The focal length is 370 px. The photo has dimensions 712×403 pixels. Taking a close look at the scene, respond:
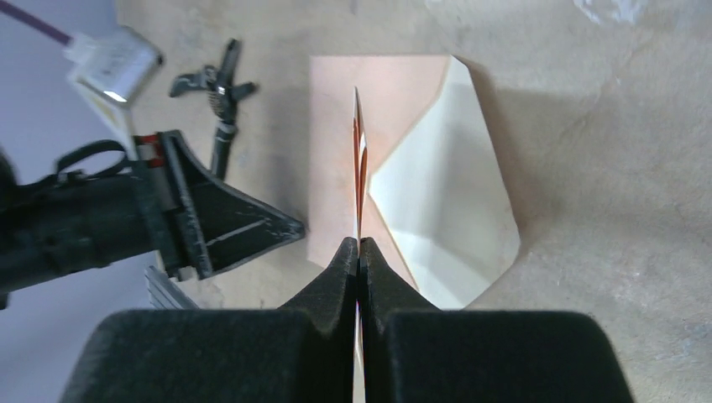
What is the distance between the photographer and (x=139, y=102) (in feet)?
1.71

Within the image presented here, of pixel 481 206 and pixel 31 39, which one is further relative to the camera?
pixel 31 39

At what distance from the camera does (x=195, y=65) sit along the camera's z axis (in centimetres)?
38.1

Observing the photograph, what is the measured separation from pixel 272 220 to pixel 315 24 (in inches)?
5.65

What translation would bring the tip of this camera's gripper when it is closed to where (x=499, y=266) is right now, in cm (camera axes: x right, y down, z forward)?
(7.5, 0.6, 4.6)

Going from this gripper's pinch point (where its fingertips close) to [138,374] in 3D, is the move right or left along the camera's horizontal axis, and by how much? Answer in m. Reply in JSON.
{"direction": "left", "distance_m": 0.017}

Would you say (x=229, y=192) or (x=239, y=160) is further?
(x=239, y=160)

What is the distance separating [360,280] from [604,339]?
8.4 centimetres

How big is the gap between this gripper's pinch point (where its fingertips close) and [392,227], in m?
0.10

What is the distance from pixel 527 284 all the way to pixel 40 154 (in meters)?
0.65

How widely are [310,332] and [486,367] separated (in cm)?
1.7

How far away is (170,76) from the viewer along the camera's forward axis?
0.43m

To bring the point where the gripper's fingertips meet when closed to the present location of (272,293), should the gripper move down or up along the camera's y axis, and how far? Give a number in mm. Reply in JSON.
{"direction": "down", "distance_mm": 63}

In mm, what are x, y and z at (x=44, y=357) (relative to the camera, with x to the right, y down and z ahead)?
(-524, 248, 594)

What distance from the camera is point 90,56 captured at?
20.4 centimetres

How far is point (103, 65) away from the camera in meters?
0.21

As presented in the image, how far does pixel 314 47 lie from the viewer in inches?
10.04

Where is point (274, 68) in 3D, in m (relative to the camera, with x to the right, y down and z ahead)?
(-0.071, -0.110, 0.290)

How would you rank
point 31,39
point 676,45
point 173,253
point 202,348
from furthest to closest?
1. point 31,39
2. point 173,253
3. point 676,45
4. point 202,348

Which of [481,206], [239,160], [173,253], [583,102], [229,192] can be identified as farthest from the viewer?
[239,160]

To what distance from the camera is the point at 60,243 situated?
213 mm

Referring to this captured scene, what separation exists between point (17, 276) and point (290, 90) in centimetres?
20.8

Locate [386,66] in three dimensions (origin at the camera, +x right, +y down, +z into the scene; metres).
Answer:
(0.014, -0.083, 0.216)

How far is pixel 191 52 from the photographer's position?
14.98 inches

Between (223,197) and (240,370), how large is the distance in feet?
0.78

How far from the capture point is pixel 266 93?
1.001ft

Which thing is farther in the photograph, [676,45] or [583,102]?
[583,102]
